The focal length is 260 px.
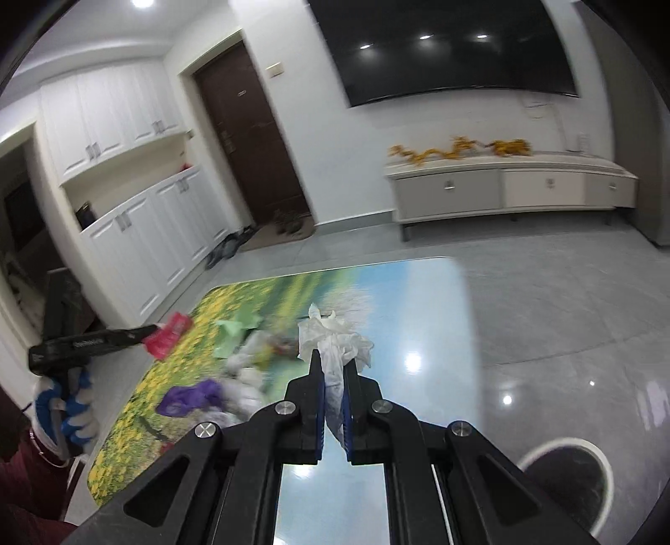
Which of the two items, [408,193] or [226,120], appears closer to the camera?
[408,193]

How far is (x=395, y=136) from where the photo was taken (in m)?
1.332

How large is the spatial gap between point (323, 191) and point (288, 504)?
1.779 m

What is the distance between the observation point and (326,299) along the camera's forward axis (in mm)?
437

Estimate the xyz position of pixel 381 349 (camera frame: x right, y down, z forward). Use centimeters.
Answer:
(6.4, 7.2, 31.6)

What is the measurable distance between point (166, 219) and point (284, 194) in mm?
1183

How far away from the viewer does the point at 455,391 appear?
235 mm

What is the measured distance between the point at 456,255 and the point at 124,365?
2301mm

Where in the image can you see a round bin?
[565, 473]

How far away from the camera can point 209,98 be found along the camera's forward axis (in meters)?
1.876

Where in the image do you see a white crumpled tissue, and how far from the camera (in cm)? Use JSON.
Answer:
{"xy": [335, 340], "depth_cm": 13.1}

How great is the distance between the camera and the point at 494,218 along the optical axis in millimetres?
1360

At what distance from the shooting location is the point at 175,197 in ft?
6.209

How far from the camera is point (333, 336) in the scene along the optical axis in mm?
133

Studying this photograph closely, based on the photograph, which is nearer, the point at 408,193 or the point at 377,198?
the point at 408,193

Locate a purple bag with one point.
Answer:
(191, 396)

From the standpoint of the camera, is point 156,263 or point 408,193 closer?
point 408,193

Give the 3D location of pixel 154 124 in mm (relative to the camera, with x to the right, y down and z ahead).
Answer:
(-1617, -1538, 1561)

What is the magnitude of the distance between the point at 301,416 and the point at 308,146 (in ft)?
5.778

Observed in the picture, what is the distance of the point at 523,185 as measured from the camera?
1032 mm
